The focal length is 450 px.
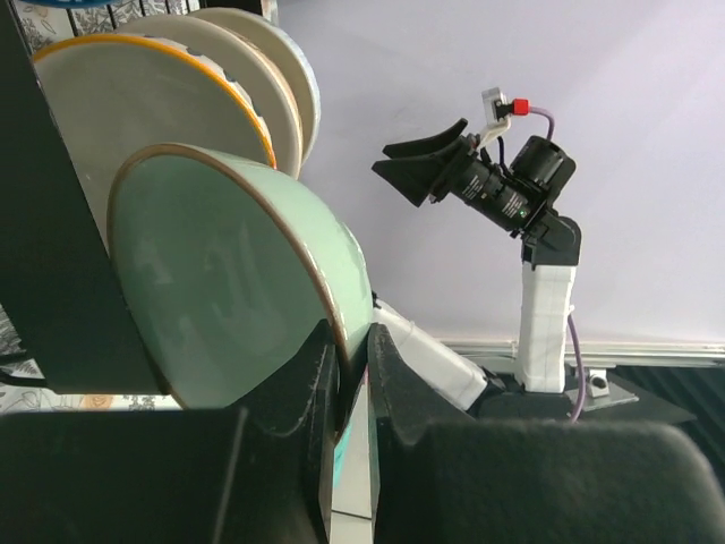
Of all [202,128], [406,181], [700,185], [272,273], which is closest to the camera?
[272,273]

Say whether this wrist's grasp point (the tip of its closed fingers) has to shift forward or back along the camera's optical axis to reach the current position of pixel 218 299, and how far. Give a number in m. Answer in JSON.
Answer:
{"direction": "forward", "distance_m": 0.031}

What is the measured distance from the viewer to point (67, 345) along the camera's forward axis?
18.5cm

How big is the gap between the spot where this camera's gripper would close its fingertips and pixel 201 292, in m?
0.069

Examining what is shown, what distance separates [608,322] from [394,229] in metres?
0.505

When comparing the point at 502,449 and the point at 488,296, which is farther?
the point at 488,296

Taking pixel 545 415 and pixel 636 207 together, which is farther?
pixel 636 207

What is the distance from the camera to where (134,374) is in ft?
0.608

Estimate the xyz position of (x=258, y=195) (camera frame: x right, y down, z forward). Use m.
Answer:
(-0.025, -0.022, 0.119)

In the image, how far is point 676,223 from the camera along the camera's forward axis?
2.721 ft

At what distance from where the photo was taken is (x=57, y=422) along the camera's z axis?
3.4cm

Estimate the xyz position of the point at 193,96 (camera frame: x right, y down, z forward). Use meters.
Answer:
(-0.075, -0.083, 0.205)

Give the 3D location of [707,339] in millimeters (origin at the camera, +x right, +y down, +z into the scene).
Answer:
(758, 135, 939)

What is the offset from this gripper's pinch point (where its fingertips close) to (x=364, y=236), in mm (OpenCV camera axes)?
(23, -98, 748)

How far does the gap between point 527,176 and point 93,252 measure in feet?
1.753

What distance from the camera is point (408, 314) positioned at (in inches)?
38.05

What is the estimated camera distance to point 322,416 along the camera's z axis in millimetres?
87

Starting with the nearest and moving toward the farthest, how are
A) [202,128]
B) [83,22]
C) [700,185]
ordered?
[202,128]
[83,22]
[700,185]

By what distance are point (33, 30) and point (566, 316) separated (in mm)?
613

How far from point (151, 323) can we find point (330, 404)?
4.38 inches

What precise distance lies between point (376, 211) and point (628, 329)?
0.600 m

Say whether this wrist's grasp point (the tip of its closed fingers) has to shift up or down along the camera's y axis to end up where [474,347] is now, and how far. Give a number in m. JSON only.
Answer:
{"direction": "down", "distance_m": 0.138}

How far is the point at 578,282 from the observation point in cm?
90.9

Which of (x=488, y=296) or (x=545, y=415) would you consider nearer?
(x=545, y=415)

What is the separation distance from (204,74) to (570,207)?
799 mm

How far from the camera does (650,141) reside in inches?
30.18

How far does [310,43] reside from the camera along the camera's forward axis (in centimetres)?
73.8
